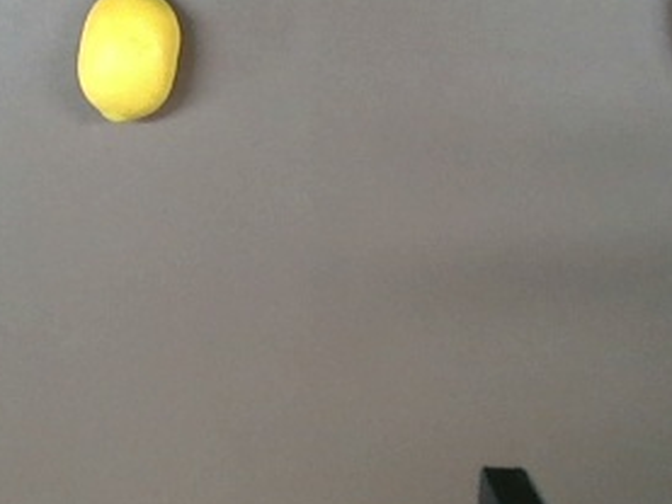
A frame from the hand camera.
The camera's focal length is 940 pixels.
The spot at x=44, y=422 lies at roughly 668 millimetres from the camera.
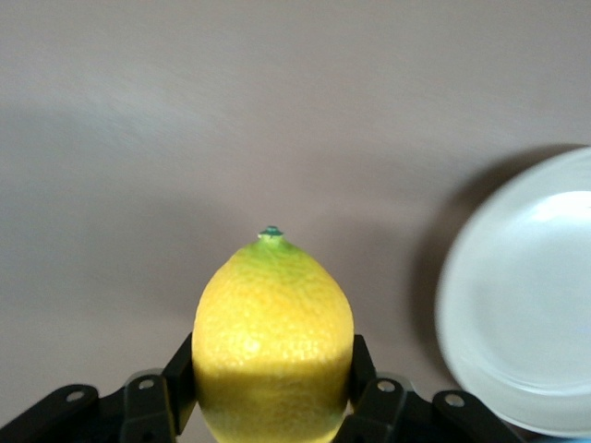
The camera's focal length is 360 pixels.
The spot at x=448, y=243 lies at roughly 249 millimetres from the camera.
